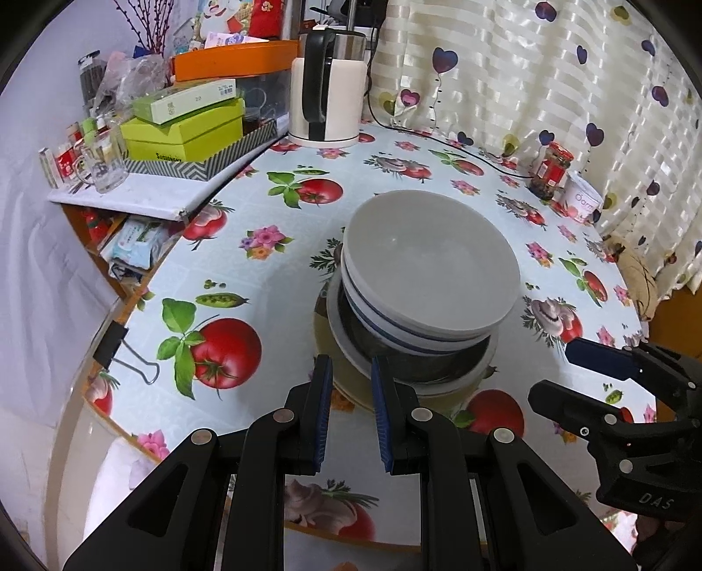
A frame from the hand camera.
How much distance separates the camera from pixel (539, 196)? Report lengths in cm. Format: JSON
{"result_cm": 47.0}

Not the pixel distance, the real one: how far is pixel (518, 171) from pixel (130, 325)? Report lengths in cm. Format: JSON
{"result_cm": 82.3}

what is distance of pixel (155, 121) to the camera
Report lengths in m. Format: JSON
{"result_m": 0.269}

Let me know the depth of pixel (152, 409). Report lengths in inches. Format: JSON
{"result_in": 6.6}

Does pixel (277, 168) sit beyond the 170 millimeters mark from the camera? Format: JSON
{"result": true}

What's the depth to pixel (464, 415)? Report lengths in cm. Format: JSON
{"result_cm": 19.6}

